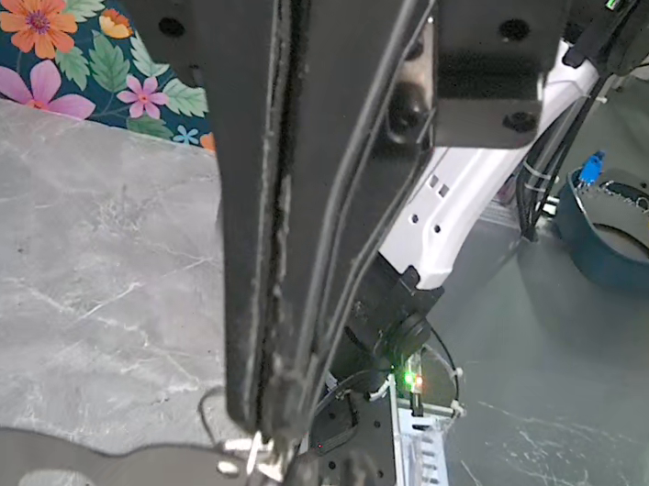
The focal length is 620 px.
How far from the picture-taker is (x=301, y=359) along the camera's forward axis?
0.327 ft

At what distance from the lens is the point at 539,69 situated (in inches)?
5.55

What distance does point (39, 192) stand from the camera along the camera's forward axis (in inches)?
24.53

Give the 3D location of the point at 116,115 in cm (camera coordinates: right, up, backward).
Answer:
(-27.0, 15.8, -78.8)

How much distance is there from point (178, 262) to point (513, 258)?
40.8cm

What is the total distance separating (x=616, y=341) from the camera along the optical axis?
28.58 inches

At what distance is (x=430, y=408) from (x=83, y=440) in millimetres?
295

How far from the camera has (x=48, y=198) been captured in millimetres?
622

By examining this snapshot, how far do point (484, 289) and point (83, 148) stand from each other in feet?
1.561

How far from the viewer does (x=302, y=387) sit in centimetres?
10.2

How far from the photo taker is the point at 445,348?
24.73 inches

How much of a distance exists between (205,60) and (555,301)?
0.706 meters

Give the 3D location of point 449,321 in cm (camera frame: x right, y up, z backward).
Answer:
(13.2, -7.3, -67.1)

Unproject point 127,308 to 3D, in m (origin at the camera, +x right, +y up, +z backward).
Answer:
(-0.176, -0.050, -0.569)

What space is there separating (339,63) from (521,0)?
0.163 ft

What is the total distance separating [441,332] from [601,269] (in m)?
0.255

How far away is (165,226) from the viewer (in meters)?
0.644

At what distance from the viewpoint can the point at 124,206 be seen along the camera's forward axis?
0.645 m
